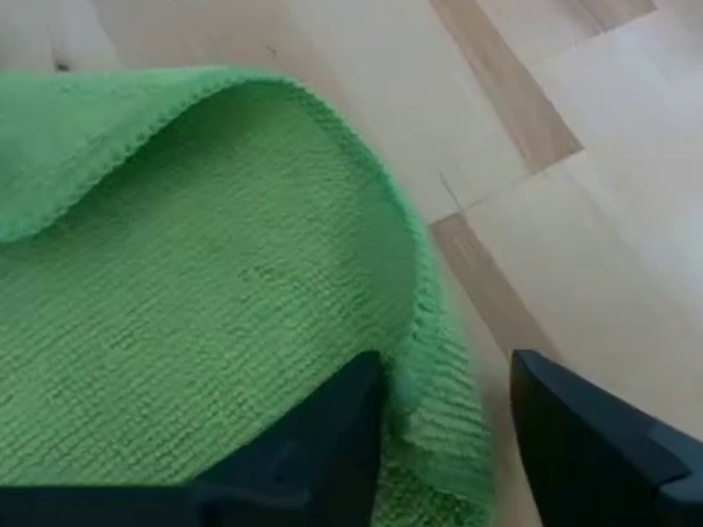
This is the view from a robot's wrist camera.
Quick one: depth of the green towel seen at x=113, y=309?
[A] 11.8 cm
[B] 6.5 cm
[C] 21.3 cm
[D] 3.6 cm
A
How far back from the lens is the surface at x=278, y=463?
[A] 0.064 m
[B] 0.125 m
A
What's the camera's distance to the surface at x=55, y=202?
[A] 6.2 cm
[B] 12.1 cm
B
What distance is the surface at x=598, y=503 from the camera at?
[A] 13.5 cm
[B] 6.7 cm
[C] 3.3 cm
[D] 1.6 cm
B
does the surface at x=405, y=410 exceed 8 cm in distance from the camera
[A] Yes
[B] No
A
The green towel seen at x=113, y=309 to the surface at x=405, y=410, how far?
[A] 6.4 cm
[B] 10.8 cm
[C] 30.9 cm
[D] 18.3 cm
A
